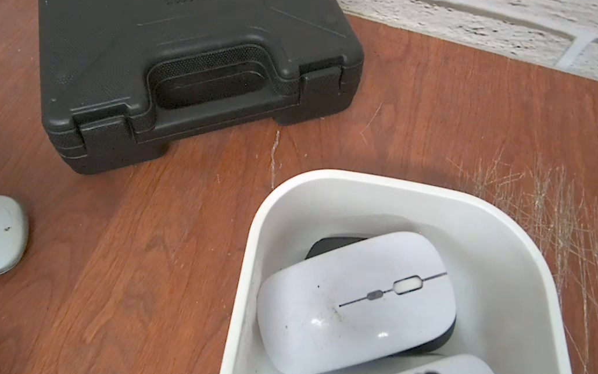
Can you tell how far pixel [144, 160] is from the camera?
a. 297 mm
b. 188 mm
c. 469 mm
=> a.
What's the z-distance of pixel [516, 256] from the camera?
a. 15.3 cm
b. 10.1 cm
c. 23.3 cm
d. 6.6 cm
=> c.
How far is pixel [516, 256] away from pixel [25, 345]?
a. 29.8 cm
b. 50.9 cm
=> a.
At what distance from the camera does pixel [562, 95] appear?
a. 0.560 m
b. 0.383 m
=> b.
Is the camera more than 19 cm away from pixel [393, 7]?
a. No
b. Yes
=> b.
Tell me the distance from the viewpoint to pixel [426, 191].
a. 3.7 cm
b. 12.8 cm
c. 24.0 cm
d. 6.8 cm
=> c.
